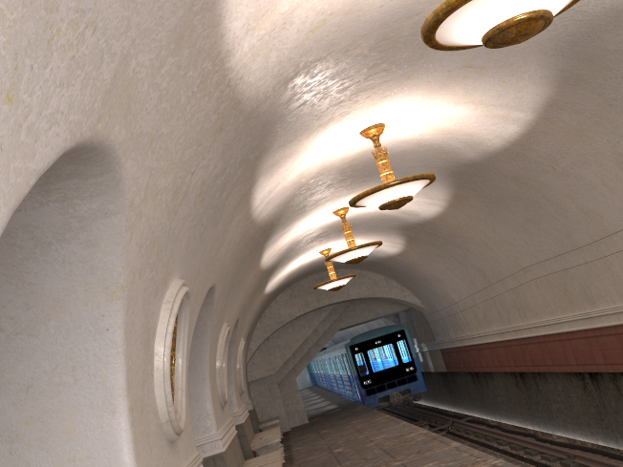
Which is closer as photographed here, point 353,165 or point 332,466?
point 353,165

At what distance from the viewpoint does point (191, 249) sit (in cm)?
690

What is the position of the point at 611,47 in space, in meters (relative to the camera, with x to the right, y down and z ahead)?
(2.53, -1.57, 7.11)

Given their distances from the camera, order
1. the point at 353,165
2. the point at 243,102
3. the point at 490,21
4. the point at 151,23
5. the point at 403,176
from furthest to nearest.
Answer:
the point at 403,176 → the point at 353,165 → the point at 243,102 → the point at 490,21 → the point at 151,23

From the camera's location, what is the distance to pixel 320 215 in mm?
14004

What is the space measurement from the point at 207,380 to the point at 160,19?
7.75 meters

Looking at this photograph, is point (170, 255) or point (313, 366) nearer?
point (170, 255)

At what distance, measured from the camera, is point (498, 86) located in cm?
848

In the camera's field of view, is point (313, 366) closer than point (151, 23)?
No

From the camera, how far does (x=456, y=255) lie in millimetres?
16965

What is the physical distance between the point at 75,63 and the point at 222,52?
71.3 inches

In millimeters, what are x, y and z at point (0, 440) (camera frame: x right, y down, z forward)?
(-1739, 1161, 4764)

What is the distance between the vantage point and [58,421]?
479 cm

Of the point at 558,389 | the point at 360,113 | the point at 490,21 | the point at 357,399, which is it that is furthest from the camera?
the point at 357,399

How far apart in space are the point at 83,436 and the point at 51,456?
0.21 metres

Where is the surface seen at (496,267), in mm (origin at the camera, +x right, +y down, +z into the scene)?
(3414, 635, 15562)

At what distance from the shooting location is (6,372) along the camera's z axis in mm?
4700

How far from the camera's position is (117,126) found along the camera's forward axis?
3.63 m

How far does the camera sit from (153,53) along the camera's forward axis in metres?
3.68

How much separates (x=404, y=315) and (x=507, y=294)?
1290cm

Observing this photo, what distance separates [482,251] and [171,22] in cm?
1247

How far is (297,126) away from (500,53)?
1.95 m

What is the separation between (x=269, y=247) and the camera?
1340 cm
